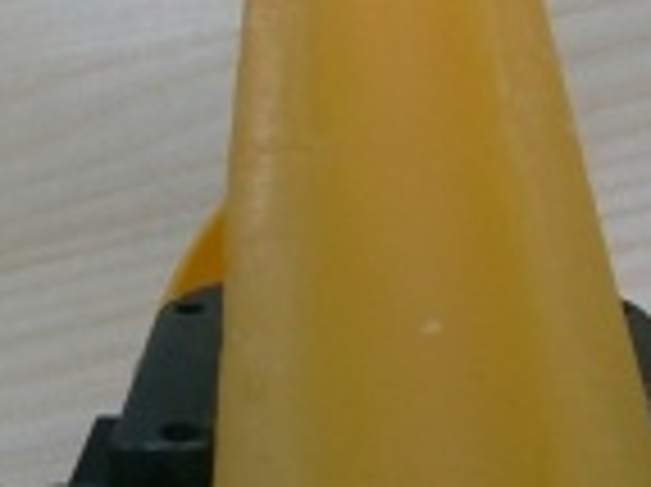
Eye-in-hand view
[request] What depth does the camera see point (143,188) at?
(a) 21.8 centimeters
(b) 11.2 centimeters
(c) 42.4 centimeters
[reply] (a)
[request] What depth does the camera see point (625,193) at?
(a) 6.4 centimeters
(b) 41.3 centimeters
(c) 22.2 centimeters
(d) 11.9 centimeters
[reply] (c)
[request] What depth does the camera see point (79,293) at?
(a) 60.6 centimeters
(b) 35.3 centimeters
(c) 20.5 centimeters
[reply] (c)
